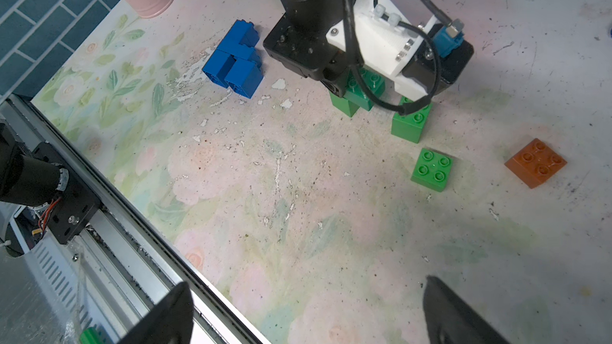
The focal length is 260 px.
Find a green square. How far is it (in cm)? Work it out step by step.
Pixel: (434, 164)
Opposite edges: (426, 186), (438, 153)
Size in the image = √((438 − 426)² + (186 − 153)²) = 35 px
Actual size ≈ 3.5 cm
Depth = focal length × actual size / size in the image = 260 × 3.5 / 35 = 26.0 cm
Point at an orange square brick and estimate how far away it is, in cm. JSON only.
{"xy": [535, 163], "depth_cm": 24.7}
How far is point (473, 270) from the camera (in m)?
0.24
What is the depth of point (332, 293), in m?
0.27
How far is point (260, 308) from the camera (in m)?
0.28
